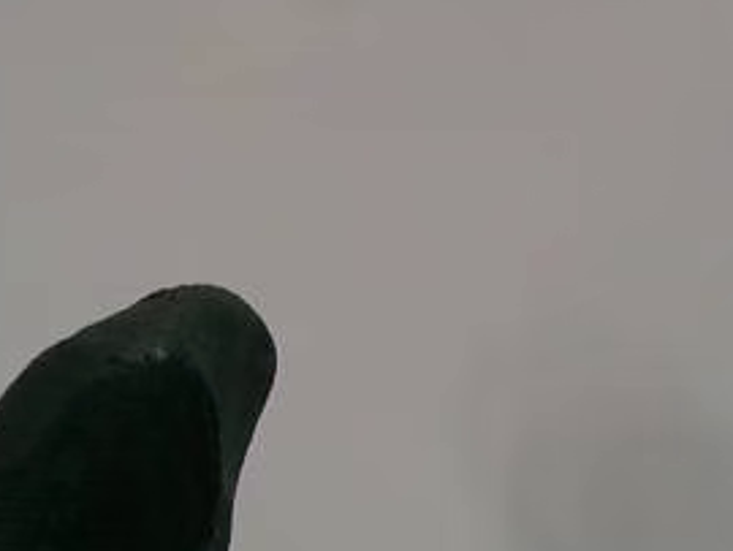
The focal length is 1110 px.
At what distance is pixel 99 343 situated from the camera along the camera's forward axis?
8.5cm

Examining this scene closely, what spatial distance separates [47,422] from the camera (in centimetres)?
7.7

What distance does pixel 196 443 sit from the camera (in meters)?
0.084

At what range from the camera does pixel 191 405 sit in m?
0.084

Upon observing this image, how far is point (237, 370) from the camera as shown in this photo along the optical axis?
0.095m

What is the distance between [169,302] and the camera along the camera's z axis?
0.095m
